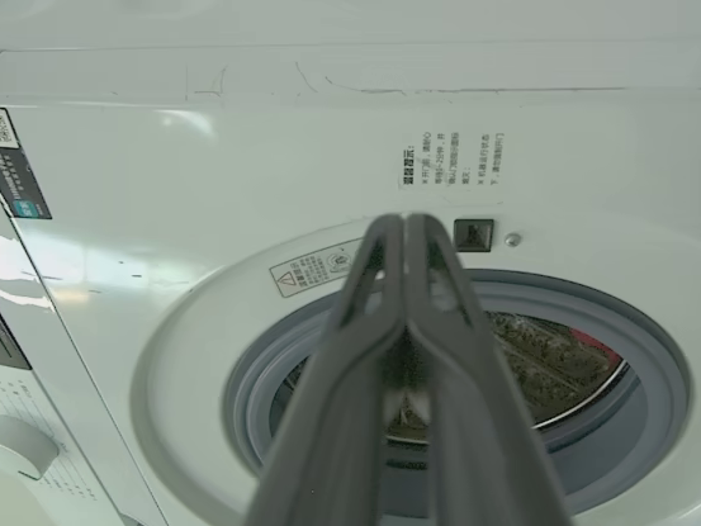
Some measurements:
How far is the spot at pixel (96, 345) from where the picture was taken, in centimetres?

Around 40.9 centimetres.

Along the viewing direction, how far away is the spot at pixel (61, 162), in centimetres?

Looks like 31.0 centimetres.

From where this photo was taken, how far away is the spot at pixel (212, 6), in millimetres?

Somewhere near 355 millimetres.

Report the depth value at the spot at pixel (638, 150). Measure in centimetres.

Roughly 28.3 centimetres from the viewpoint.

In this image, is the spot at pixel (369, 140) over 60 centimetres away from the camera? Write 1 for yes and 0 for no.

0

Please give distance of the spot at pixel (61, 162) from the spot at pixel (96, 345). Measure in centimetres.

approx 14.2 centimetres

